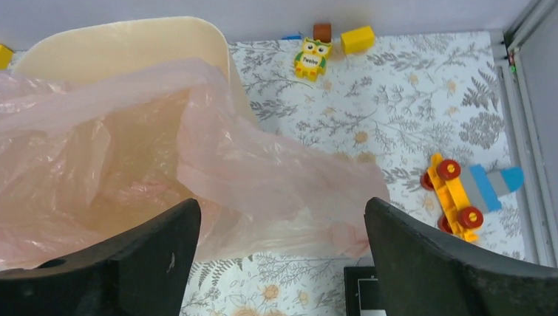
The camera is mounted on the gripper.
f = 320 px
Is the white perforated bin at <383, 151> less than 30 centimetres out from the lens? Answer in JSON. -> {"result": null}
Give the pixel coordinates of the owl block. Answer in JSON. -> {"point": [310, 57]}
Give me the depth of the brown brick at <322, 32>. Measure in centimetres. No need to be exact. Answer in JSON. -> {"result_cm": 54}
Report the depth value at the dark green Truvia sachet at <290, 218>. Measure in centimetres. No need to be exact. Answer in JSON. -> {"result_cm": null}
Give the pixel coordinates of a yellow brick. Answer in JSON. -> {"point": [357, 39]}
Is a toy car visible? Answer in JSON. -> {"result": true}
what is distance of the surface at <542, 198> to the camera
Measure in centimetres. No need to be exact. Answer in JSON. -> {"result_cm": 45}
